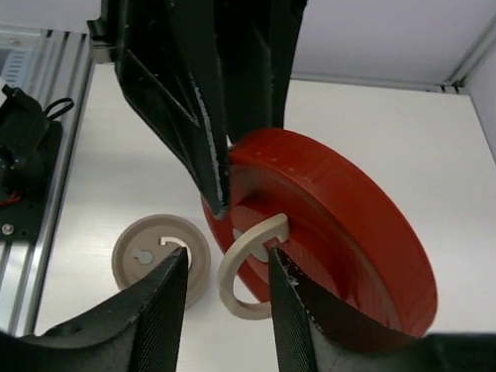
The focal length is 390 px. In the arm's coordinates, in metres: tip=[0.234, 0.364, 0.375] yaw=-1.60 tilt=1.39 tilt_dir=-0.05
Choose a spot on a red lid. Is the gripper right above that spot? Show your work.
Red lid: pixel (352, 241)
Where the gripper would land: (220, 270)
Gap right in the image: about 0.036 m
Gap up in the image: about -0.006 m, ignoring height (the point only appears above the landing spot because of the viewpoint)
Image right, in the arm's axes = (cos(yaw), sin(yaw)) = (cos(-1.60), sin(-1.60)) = (-0.029, -1.000)
Image up, in the arm's axes = (-sin(yaw), cos(yaw)) = (1.000, -0.029)
Move = gap right * image right + gap up * image up = 0.036 * (-0.029, -1.000) + (-0.006) * (1.000, -0.029) = (-0.007, -0.036) m
Target = tip + move = (0.234, 0.364) + (-0.007, -0.036) = (0.227, 0.328) m
Length of the move = sqrt((-0.007)^2 + (-0.036)^2) = 0.037 m
Lined up (within 0.02 m)? 0.037 >= 0.02, so no
